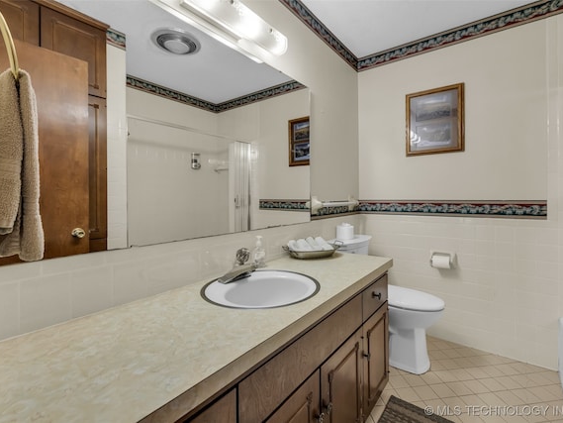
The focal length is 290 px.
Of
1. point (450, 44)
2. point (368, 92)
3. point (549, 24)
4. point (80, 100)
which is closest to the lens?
point (80, 100)

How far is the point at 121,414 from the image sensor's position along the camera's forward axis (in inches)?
18.7

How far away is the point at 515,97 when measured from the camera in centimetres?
192

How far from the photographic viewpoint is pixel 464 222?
2.12 m

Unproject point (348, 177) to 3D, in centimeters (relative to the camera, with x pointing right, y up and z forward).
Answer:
(58, 29, 245)

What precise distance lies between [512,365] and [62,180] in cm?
271

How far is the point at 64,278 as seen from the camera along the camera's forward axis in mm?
860

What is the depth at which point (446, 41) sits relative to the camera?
2169 millimetres

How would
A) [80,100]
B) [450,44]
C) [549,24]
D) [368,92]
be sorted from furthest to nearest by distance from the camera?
[368,92], [450,44], [549,24], [80,100]

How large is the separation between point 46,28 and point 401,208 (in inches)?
93.0

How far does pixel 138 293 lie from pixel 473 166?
2279 millimetres

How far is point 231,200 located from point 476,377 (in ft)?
6.27

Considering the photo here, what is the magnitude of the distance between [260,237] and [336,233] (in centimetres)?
91

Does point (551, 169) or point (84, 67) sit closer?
point (84, 67)

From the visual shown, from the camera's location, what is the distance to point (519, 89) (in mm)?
1904

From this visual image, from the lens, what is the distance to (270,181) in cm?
166

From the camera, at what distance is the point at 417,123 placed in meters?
2.29

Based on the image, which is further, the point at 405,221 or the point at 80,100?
the point at 405,221

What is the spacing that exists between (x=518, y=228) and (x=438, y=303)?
812 millimetres

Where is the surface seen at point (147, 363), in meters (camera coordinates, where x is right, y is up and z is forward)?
(-0.29, -0.33, 0.63)

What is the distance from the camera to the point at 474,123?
2.07 meters

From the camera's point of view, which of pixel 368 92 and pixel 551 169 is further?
pixel 368 92

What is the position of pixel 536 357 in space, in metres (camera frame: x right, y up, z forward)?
(1.74, -0.99, 1.90)
